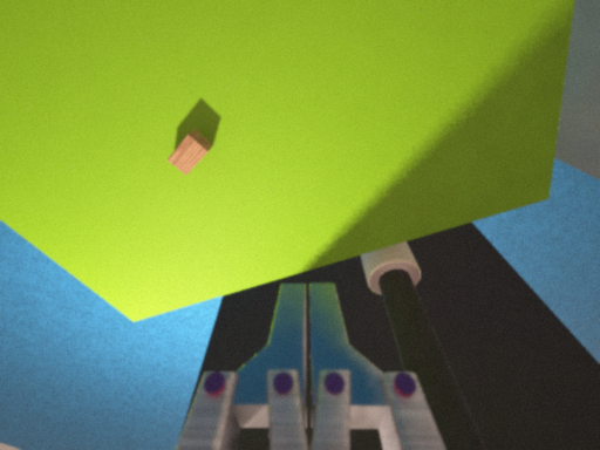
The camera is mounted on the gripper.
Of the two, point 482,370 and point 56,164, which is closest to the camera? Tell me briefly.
Point 56,164 is in front.
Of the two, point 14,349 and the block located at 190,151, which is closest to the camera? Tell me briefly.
The block located at 190,151 is in front.
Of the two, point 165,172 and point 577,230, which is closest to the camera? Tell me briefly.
Point 165,172 is in front.
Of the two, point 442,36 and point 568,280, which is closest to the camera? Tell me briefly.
Point 442,36 is in front.
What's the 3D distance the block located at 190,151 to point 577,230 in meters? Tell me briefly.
~1.700 m
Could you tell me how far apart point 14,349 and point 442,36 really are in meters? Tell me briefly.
Just about 2.920 m.
